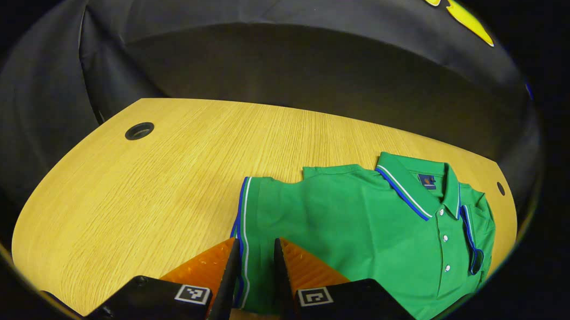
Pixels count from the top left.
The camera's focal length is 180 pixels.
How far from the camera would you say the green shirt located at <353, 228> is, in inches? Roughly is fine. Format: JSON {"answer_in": 6}
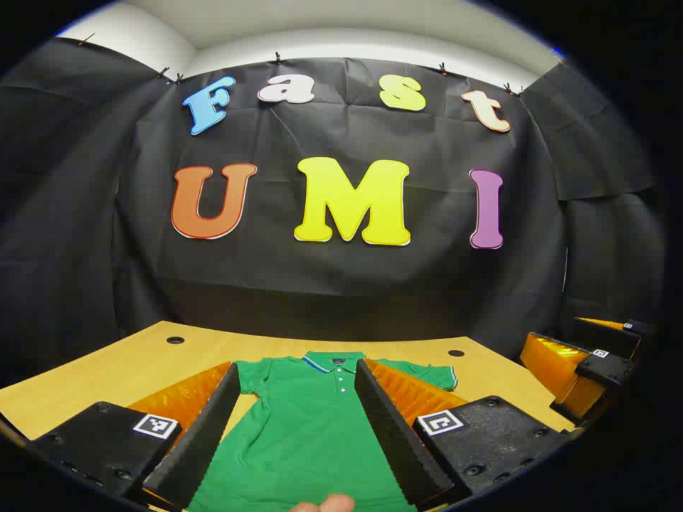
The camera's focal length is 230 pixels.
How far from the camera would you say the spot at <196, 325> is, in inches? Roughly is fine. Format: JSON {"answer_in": 24}
